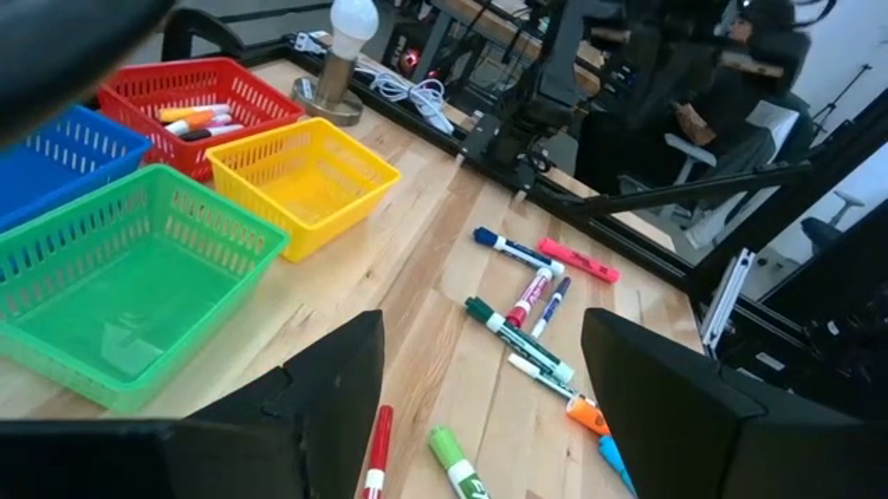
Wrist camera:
The lateral move that lines the hand up with the orange cap located at <584, 413> is 11.1 cm right.
In the wrist camera image, the vertical offset of the green-capped marker located at <439, 444> from the gripper's pointing line is 17.5 cm down.
In the gripper frame, the vertical correction needed to align with the orange cap located at <584, 413> is 21.3 cm down.
